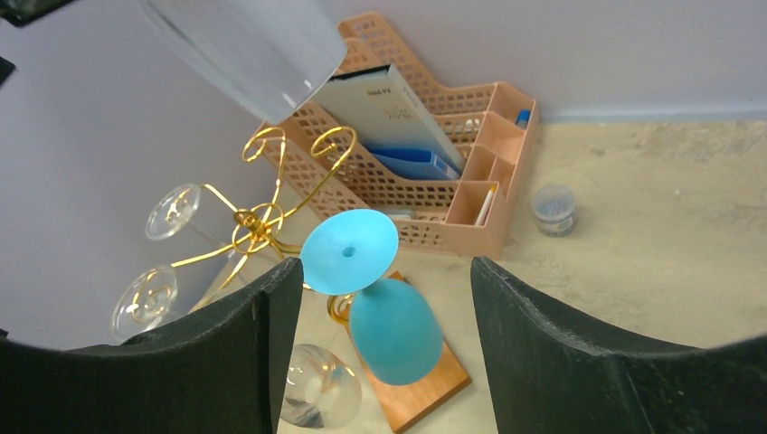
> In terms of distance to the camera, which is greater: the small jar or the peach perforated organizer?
Seen from the camera, of the small jar and the peach perforated organizer the further one is the peach perforated organizer.
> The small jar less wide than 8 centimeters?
yes
